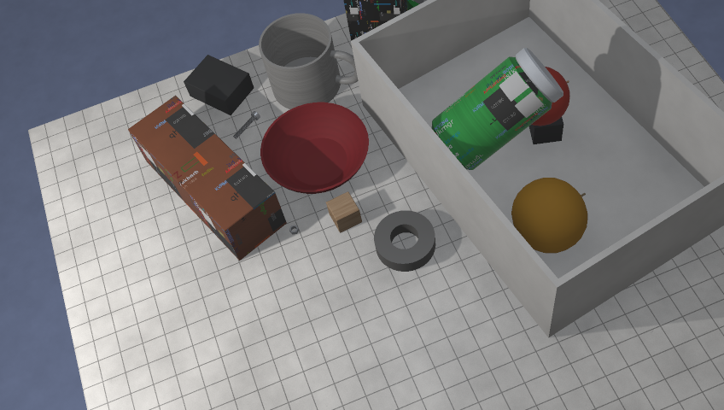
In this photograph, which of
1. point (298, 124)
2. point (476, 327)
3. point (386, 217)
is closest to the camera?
point (476, 327)

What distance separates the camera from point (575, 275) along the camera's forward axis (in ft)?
2.660

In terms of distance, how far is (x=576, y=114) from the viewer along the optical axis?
1048 millimetres

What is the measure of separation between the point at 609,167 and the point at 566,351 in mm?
234

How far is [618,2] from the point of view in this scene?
44.77 inches

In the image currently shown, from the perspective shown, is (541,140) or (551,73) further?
(541,140)

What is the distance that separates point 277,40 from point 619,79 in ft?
1.389

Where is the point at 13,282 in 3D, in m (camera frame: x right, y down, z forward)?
(-0.732, 0.162, 1.818)

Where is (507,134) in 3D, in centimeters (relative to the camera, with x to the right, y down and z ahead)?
(15.4, -7.4, 91.5)

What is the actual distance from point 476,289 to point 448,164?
0.145m

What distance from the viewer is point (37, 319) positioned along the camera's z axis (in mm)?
1765

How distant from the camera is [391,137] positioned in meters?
1.053

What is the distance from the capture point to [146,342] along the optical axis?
960 millimetres

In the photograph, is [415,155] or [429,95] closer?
[415,155]

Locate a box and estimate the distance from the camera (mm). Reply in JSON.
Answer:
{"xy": [208, 177], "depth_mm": 981}

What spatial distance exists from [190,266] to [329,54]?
305 mm

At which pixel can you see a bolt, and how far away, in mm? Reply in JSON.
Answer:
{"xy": [247, 124], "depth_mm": 1094}

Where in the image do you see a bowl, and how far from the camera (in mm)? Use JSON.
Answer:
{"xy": [314, 148], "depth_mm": 1067}

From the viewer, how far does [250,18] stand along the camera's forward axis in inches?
84.14

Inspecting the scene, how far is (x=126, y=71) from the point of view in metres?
2.093
